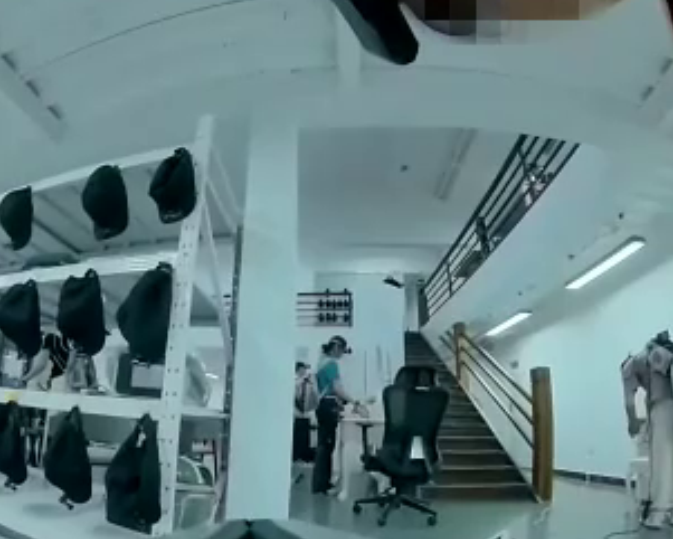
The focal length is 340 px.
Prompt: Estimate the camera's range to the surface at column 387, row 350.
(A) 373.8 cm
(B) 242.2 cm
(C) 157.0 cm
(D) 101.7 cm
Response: A

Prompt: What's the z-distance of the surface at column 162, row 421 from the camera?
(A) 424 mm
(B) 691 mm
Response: B

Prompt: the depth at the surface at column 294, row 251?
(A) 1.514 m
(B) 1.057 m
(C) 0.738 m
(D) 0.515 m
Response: A

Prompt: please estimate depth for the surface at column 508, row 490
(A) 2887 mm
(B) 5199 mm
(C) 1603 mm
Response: A

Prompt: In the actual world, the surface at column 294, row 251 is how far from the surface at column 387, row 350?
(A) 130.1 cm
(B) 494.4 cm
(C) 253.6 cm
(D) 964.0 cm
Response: C

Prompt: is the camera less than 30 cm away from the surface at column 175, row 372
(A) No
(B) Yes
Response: A

